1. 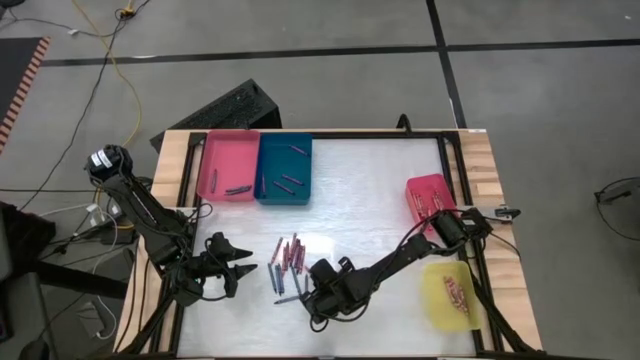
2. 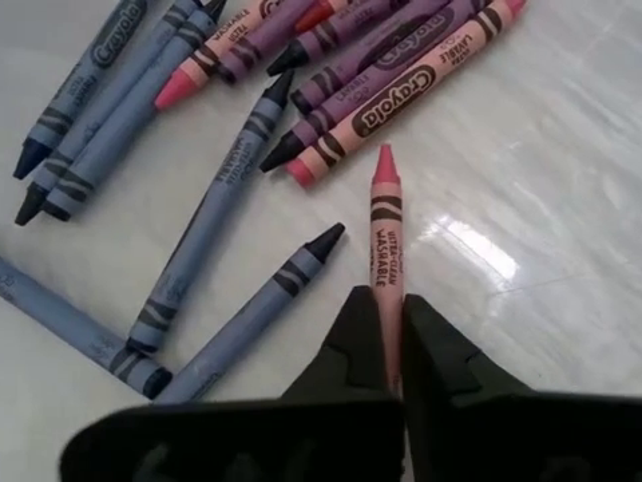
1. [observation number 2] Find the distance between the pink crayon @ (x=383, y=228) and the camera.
10.5 cm
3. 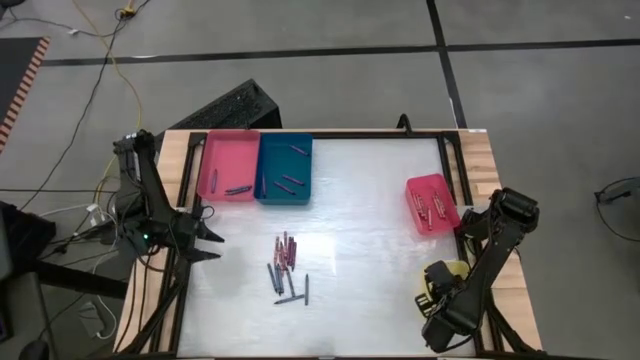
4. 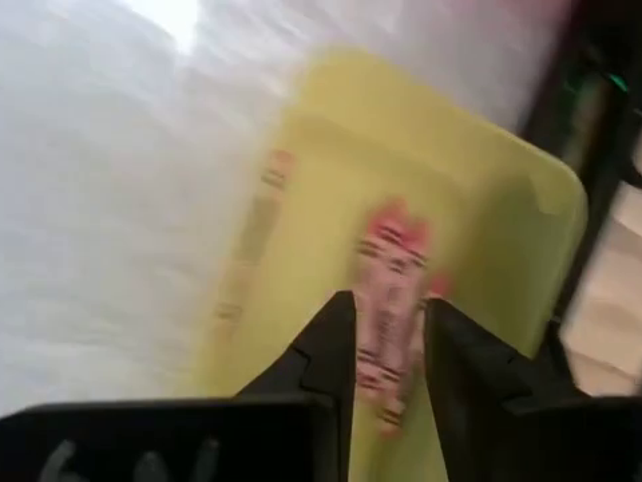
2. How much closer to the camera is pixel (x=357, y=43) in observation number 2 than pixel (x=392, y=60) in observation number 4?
7.8 cm
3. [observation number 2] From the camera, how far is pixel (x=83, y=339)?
11.1 cm
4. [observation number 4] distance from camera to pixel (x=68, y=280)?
18.3 cm
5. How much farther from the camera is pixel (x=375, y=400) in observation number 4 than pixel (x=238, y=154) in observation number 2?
10.3 cm
